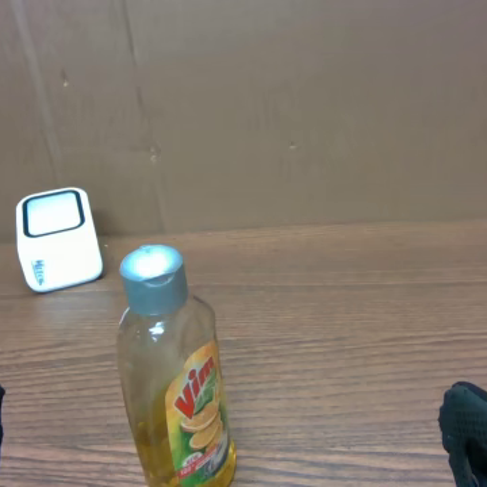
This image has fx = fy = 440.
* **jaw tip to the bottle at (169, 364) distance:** 129 mm
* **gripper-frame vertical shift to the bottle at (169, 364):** 74 mm down
